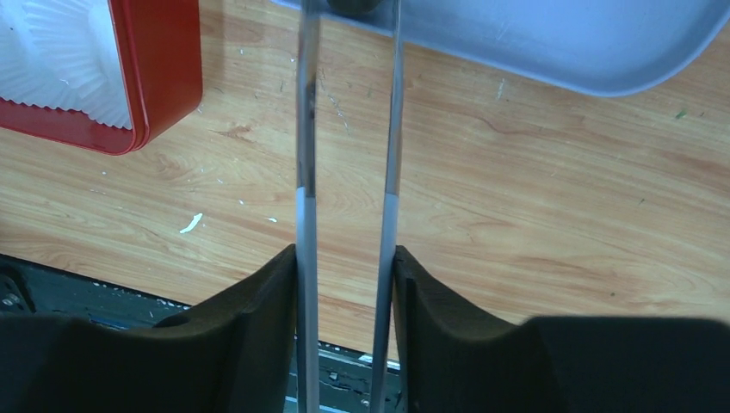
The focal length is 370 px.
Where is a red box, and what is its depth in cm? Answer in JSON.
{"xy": [156, 23], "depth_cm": 16.9}
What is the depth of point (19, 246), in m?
0.35
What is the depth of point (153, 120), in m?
0.19
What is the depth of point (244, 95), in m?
0.22
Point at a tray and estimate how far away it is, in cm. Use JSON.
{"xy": [604, 47], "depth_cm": 17.4}
